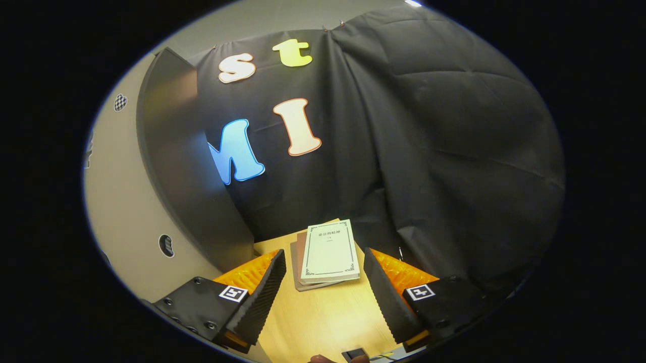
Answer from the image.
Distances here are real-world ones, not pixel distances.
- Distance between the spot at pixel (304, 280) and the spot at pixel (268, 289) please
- around 334 mm
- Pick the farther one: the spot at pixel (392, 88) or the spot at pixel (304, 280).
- the spot at pixel (392, 88)
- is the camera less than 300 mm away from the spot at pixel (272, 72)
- no
